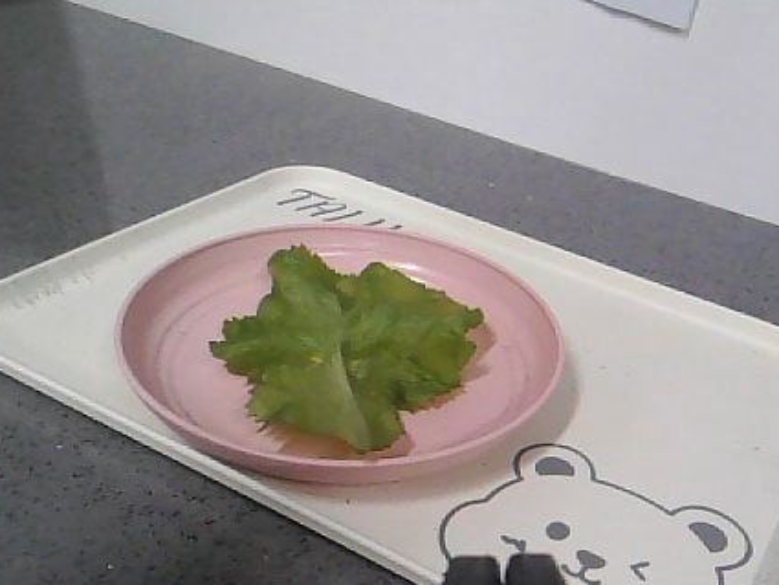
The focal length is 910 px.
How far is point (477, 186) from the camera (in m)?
0.640
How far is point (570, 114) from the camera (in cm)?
68.8
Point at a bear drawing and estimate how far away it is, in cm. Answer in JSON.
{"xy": [642, 565], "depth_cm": 35.8}
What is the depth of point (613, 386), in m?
0.456
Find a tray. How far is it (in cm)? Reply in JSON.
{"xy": [675, 464], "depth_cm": 41.2}
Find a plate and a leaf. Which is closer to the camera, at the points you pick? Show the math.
Plate: pixel (178, 312), depth ≈ 43.3 cm
Leaf: pixel (341, 351), depth ≈ 39.2 cm
Depths: 39.2 < 43.3
Answer: leaf
